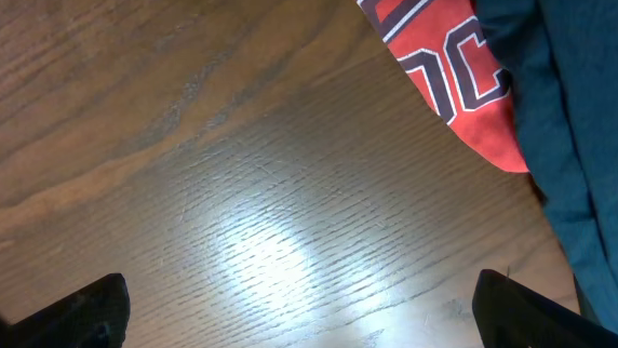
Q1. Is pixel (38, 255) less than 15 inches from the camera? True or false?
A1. true

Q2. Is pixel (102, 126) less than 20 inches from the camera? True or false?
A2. true

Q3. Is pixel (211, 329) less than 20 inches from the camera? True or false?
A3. true

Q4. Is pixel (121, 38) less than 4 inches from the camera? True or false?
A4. false

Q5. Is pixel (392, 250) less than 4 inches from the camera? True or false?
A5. false

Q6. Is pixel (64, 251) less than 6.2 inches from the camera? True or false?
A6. false

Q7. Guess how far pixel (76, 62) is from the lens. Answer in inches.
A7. about 7.5 inches

